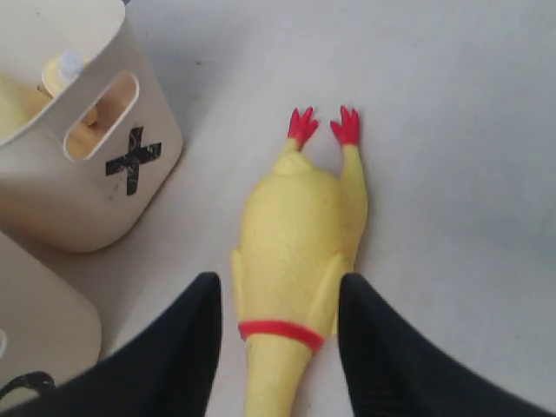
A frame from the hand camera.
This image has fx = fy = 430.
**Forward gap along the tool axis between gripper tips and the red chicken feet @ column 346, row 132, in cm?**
approx. 27.0 cm

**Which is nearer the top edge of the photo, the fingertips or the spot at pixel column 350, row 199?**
the spot at pixel column 350, row 199

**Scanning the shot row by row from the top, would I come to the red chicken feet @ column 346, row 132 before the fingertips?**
yes

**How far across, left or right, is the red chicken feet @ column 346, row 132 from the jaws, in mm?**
right: 59 mm

